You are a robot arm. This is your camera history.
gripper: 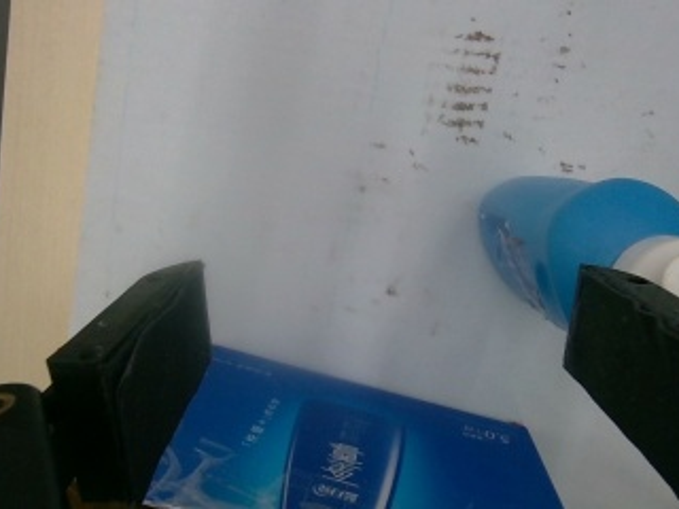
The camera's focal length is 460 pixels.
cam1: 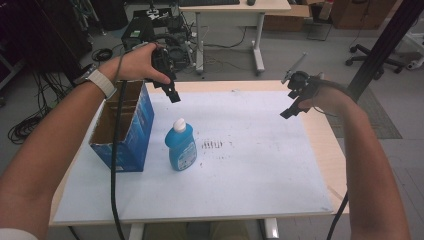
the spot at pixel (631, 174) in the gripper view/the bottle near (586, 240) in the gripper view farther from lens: the spot at pixel (631, 174) in the gripper view
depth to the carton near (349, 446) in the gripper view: 10 inches
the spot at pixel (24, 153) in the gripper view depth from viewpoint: 15 inches
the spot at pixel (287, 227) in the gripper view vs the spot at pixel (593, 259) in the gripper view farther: the spot at pixel (287, 227) in the gripper view
